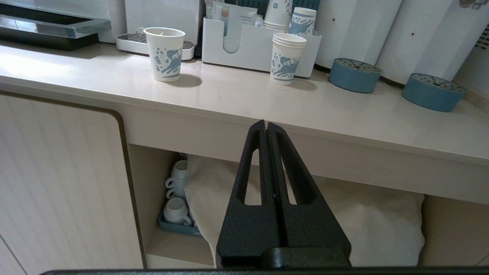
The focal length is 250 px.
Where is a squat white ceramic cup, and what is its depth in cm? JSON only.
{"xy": [289, 44], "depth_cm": 52.9}
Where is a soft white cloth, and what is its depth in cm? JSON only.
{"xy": [376, 211], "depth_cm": 68.6}
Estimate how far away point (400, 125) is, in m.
0.488
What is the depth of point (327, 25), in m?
0.668
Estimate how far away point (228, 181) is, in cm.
73.4
